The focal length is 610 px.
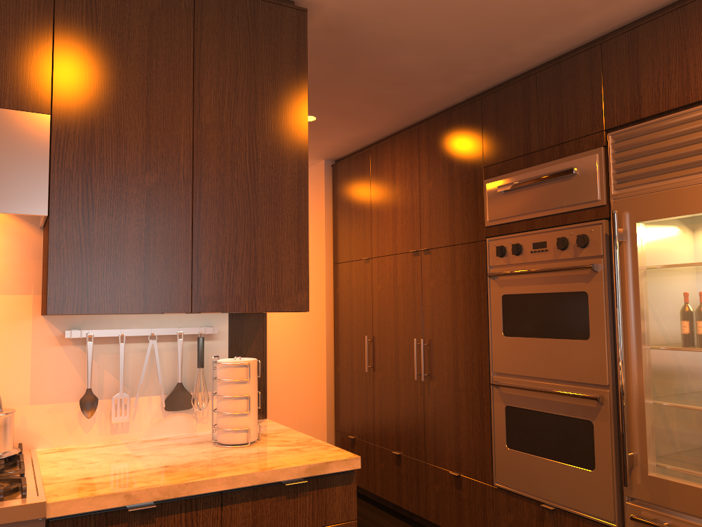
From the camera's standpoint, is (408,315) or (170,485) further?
(408,315)

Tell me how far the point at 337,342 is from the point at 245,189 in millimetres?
2721

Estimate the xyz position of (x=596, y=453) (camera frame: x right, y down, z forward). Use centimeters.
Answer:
(107, 83, 264)

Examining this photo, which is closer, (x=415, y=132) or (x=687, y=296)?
(x=687, y=296)

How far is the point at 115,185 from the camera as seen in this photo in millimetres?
1975

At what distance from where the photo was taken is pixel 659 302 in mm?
2415

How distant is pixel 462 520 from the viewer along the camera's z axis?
341cm

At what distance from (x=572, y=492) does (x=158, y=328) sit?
195 cm

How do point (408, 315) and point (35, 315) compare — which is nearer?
point (35, 315)

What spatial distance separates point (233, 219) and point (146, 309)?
434 mm

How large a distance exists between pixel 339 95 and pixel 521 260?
1.37m

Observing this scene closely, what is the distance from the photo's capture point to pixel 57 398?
2120 mm

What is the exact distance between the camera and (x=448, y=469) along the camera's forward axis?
3.53 meters

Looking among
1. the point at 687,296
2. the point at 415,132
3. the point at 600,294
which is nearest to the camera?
the point at 687,296

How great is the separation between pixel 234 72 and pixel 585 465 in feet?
7.25

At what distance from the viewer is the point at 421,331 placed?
3791 millimetres

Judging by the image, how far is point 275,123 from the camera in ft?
7.45

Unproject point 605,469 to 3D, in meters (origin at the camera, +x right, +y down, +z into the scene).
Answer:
(1.09, 0.88, 2.60)

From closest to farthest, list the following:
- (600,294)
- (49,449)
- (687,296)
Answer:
(49,449) → (687,296) → (600,294)

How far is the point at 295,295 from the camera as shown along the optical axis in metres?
2.26

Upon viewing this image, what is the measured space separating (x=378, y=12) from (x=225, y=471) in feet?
6.07

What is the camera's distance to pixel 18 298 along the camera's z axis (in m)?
2.09

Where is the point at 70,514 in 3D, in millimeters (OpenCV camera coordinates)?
(-698, 624, 1515)
